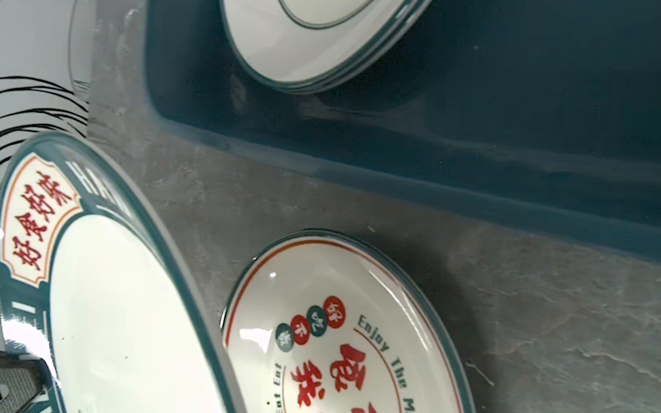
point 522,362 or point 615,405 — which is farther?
point 522,362

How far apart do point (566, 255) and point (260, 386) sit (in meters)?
0.215

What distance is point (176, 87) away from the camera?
0.301 meters

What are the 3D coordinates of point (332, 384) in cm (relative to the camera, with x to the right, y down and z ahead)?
(0.0, 10.3, 25.4)

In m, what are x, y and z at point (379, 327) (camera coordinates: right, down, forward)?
(0.026, 0.062, 0.228)

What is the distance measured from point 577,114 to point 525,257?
57 mm

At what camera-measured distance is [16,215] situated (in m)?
0.189

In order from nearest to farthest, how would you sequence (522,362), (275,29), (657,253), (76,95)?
(657,253) → (522,362) → (275,29) → (76,95)

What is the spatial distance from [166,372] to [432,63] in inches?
7.12

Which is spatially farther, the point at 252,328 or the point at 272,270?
the point at 252,328

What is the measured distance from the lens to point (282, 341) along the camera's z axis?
28.7 centimetres

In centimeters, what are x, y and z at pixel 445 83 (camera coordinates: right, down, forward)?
(5.4, -5.4, 21.9)

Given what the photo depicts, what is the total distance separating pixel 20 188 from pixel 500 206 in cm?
19.1

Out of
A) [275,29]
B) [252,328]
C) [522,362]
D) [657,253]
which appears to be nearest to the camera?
[657,253]

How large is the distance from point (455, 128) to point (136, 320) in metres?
0.164

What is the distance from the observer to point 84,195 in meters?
0.156

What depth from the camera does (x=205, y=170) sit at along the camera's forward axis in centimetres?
37.5

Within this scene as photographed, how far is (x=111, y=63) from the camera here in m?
0.524

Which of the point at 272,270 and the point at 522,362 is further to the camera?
the point at 272,270

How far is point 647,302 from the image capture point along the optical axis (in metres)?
0.163

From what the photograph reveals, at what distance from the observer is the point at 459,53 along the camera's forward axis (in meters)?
0.215

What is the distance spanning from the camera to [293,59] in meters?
0.248

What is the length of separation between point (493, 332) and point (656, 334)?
6.0cm
